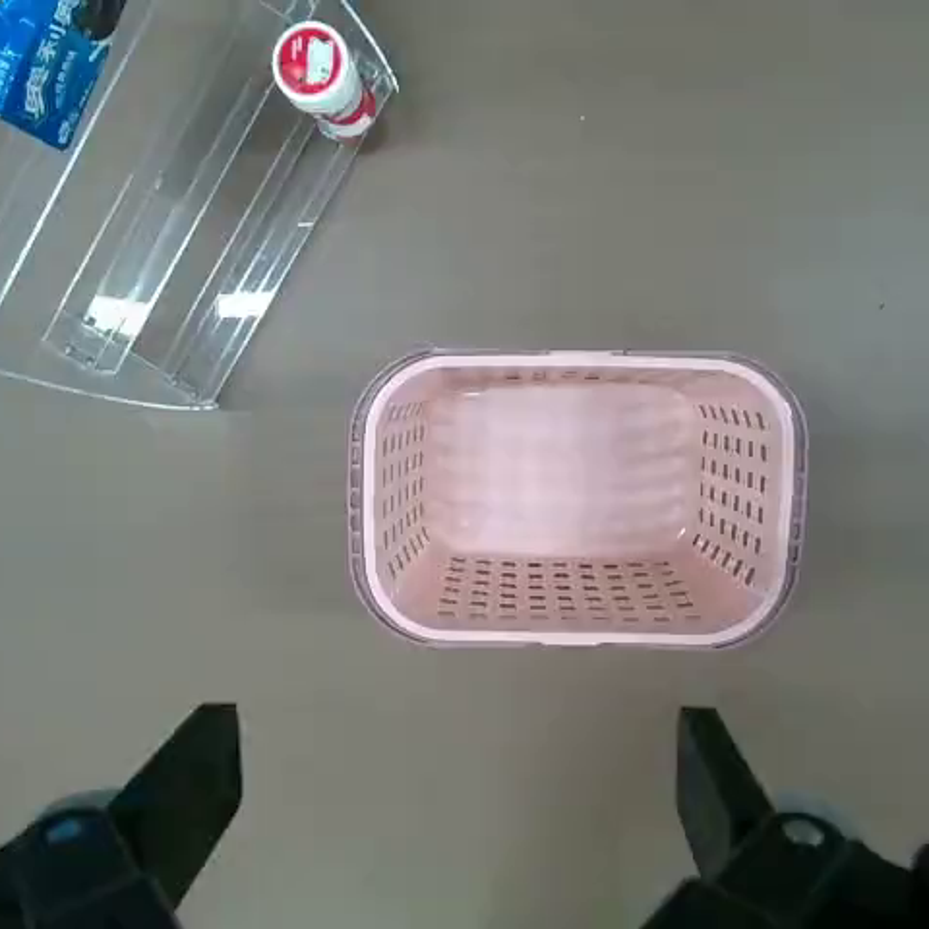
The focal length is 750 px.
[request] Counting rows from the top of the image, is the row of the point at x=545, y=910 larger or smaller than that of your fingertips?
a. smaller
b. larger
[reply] b.
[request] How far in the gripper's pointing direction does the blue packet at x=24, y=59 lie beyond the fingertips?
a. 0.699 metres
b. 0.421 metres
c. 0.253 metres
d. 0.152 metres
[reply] c.
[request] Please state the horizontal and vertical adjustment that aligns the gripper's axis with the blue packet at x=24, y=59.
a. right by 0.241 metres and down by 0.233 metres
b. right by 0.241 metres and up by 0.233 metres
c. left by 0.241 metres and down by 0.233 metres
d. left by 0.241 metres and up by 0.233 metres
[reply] d.
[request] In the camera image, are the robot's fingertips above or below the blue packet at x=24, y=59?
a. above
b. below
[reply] b.
